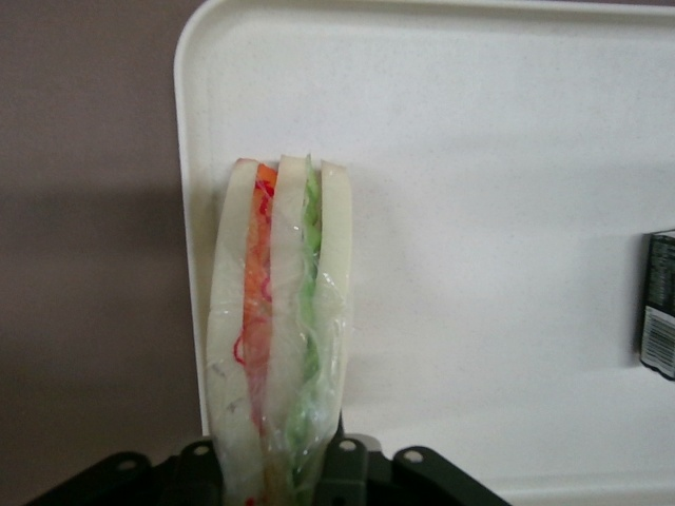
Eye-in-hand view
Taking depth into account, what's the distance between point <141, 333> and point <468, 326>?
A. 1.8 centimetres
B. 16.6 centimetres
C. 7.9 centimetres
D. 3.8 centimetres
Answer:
B
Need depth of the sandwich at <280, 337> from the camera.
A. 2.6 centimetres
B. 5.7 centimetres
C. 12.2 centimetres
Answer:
C
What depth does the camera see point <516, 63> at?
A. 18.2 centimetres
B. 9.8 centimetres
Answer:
A
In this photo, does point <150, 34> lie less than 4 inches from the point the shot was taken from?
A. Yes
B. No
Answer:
B
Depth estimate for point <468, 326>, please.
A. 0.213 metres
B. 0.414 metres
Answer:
A
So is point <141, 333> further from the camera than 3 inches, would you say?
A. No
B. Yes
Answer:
B
